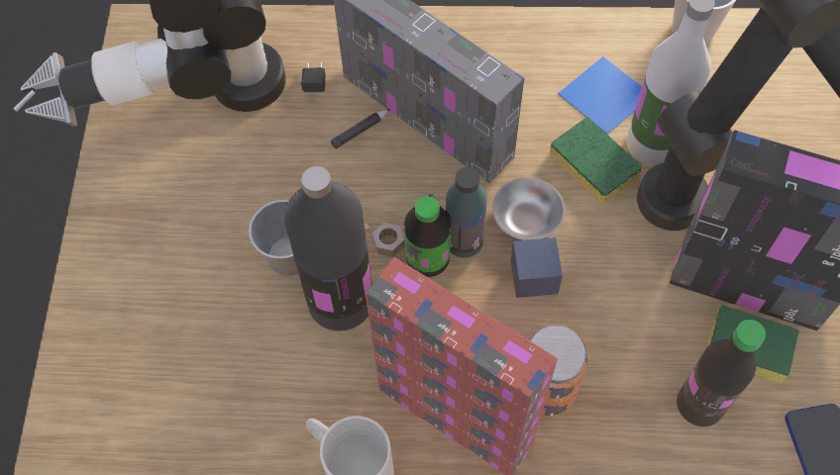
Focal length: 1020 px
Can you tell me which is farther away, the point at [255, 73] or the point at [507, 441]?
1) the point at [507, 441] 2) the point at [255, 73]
2) the point at [255, 73]
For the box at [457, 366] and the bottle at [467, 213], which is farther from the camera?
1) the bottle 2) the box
1) the bottle
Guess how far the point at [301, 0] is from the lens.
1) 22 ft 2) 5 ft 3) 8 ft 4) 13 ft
3) 8 ft
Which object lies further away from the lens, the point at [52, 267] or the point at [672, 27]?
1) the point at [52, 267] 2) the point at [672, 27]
1) the point at [52, 267]
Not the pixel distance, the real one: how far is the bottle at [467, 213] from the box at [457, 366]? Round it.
1 ft
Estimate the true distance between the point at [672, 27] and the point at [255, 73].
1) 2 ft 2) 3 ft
1) 2 ft
